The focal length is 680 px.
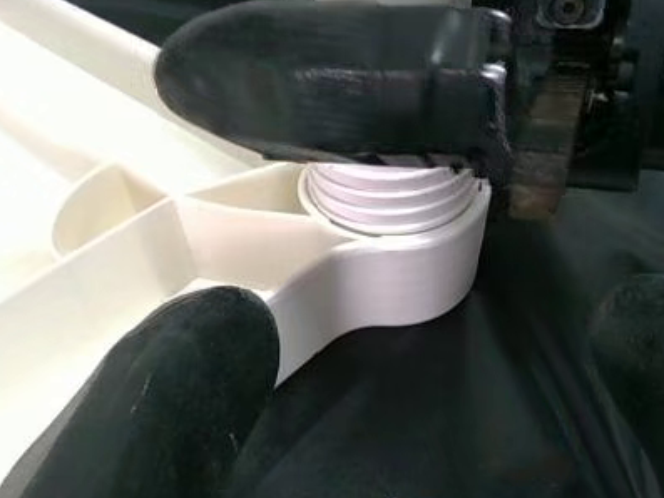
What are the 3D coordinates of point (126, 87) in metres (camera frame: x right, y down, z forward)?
(-0.076, -0.060, 0.267)

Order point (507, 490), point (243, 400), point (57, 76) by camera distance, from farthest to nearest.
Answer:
point (57, 76) > point (507, 490) > point (243, 400)

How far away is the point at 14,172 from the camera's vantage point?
0.801ft

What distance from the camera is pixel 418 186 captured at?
0.179 m

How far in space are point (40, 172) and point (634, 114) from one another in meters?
0.198

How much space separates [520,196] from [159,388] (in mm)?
74

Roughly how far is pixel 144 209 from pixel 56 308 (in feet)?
0.151

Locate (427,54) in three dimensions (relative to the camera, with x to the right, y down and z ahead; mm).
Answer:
(15, -29, 105)

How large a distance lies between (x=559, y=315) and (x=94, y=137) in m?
0.166

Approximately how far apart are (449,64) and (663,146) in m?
0.045

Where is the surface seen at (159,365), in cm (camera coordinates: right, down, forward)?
(-1.8, 1.2, 7.3)

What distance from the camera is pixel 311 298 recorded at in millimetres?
183

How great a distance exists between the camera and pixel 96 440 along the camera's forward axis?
0.064 meters

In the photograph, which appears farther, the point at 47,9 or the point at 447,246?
the point at 47,9

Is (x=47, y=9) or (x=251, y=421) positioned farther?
(x=47, y=9)

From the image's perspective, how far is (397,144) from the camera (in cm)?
11.2

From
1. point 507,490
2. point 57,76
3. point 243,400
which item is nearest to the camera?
point 243,400

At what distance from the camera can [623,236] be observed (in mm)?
234

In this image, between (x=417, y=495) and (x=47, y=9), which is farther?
(x=47, y=9)

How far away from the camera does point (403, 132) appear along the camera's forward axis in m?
0.110

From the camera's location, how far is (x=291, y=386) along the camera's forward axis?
0.197 m

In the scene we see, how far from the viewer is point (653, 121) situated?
11.6 cm

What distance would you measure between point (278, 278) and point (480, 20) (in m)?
0.106
